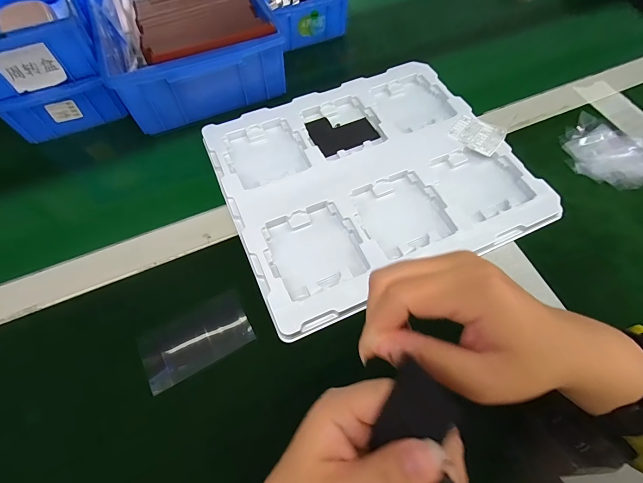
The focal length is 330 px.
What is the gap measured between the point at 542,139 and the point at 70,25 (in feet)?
1.764

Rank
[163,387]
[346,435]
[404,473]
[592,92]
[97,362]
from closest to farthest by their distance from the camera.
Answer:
[404,473]
[346,435]
[163,387]
[97,362]
[592,92]

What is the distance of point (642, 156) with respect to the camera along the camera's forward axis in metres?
0.398

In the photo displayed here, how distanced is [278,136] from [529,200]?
0.969ft

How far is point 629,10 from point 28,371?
3.288 ft

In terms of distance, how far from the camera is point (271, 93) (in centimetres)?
44.1

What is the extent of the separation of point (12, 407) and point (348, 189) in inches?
15.13

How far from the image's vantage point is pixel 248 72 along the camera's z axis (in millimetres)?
402

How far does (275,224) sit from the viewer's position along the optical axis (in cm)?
34.8

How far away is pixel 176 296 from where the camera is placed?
0.520 metres

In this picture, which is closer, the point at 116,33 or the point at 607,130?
the point at 607,130

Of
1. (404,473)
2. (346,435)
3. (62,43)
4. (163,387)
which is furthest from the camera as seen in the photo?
(62,43)

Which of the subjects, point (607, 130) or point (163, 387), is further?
point (607, 130)

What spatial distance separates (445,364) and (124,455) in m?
0.411

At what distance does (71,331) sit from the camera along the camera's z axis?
1.275ft

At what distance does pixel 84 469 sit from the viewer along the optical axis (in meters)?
0.343

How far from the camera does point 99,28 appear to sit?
1.377ft

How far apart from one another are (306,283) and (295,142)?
18.9 centimetres

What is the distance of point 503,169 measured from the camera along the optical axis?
38.2 centimetres

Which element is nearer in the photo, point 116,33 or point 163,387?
point 163,387

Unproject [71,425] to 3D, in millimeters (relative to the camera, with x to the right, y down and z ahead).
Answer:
(-264, 194, 351)

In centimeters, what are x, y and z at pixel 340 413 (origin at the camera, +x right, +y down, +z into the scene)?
(1.0, 8.6, 16.7)

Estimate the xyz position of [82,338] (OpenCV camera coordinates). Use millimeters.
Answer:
(-286, 115, 397)
